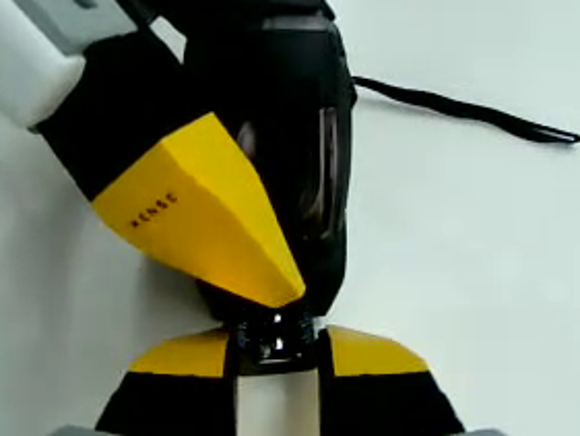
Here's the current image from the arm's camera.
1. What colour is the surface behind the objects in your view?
white or pale grey
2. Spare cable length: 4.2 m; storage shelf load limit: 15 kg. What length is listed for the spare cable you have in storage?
4.2 m
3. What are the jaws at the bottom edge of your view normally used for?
gripping objects
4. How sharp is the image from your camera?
The image is somewhat soft and blurry, with little fine detail.
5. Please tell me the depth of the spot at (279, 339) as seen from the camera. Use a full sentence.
The range from the camera to the spot at (279, 339) is 0.122 m.
